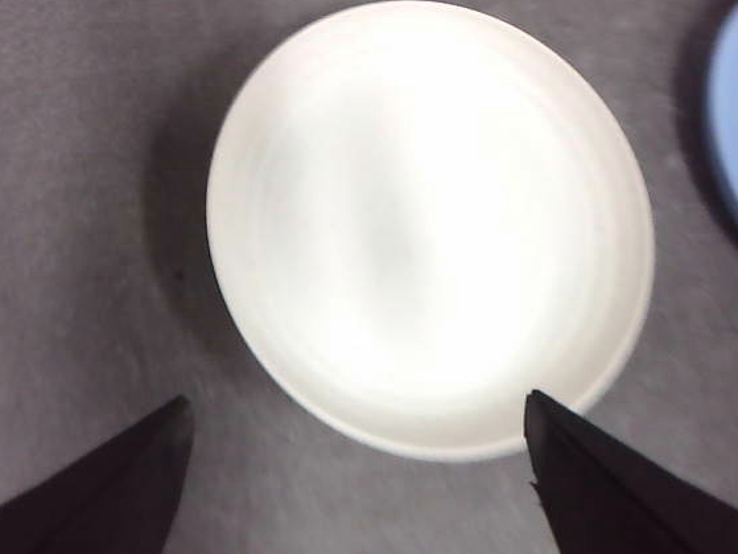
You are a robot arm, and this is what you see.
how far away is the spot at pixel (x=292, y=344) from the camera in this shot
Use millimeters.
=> Approximately 252 mm
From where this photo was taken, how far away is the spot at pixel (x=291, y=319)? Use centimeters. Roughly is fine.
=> Approximately 26 cm
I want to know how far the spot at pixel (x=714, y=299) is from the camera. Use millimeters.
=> Approximately 316 mm
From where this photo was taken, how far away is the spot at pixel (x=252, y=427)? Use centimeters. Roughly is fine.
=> Approximately 26 cm
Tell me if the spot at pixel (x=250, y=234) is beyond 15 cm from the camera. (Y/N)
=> Y
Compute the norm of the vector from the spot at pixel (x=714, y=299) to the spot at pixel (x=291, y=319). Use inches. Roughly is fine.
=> Approximately 9 in
